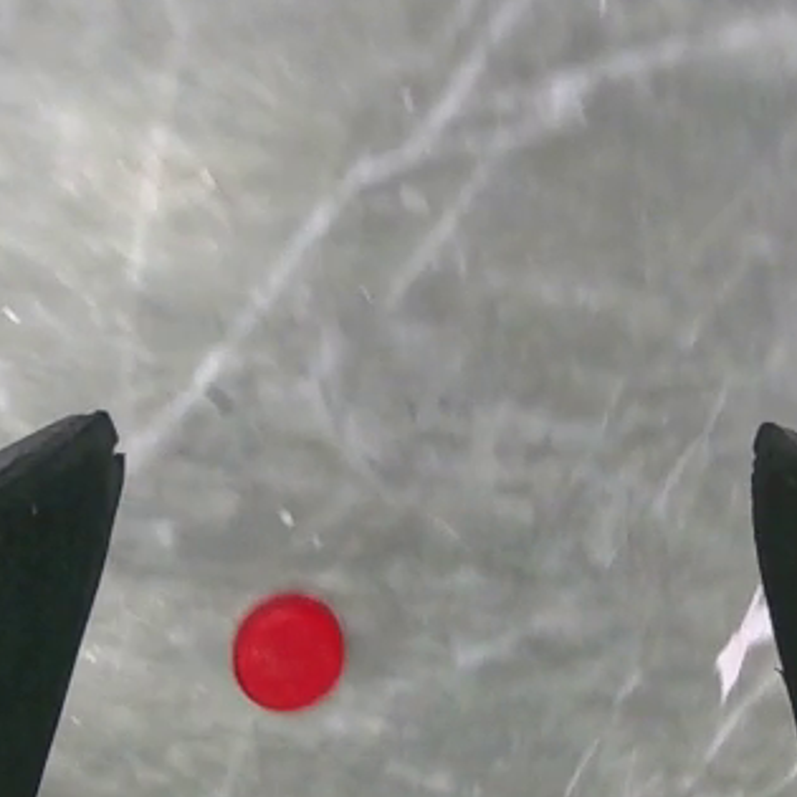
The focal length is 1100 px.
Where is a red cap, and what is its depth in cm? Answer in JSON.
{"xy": [289, 641], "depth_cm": 31.1}
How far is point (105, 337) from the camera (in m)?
0.305
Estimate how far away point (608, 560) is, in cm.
33.7
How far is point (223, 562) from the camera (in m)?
0.314
